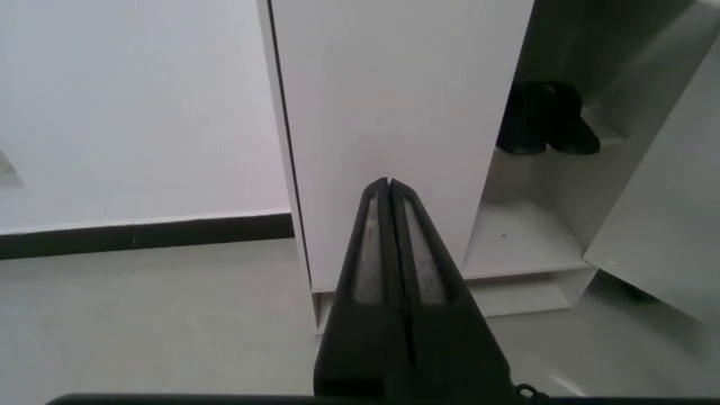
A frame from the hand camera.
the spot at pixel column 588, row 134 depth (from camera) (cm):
49
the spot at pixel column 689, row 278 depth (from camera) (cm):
49
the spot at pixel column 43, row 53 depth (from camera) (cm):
53
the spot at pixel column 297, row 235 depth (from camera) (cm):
45
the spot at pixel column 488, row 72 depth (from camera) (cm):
35
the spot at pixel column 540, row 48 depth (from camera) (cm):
61
